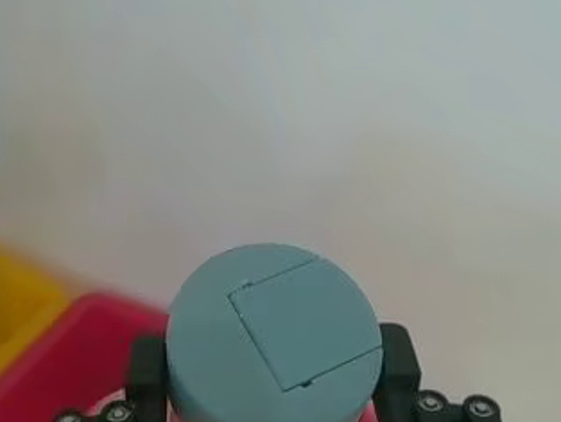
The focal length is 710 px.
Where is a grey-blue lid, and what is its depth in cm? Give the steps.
Pixel: (271, 329)
Opposite edges: (169, 359), (380, 359)
Apparent span = 380 - 169 = 211 px
Physical span ≈ 4.5 cm
Depth = focal length · physical span / apparent span = 710 · 4.5 / 211 = 15.1 cm
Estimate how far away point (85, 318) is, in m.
0.397
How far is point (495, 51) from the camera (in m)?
0.265
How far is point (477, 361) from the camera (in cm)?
33.4
